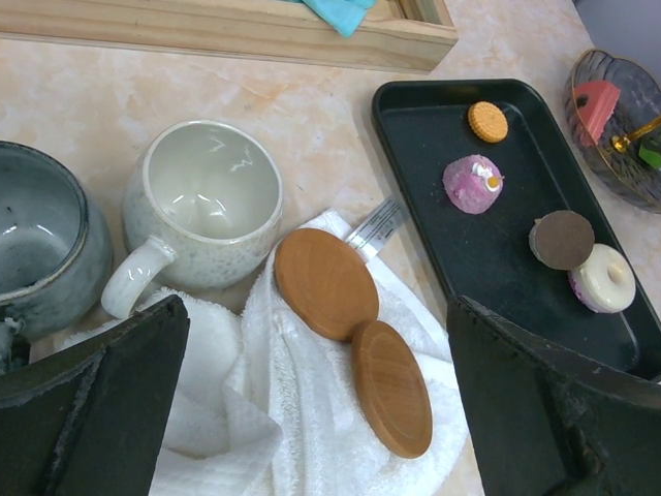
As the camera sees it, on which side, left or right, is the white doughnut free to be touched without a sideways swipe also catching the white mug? Right
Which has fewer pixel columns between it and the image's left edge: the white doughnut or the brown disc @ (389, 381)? The brown disc
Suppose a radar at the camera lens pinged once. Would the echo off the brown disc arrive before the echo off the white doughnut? Yes
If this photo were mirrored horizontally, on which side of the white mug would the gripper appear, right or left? Left
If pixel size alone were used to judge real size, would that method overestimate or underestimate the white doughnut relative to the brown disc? Underestimate
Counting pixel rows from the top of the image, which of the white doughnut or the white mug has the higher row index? The white doughnut
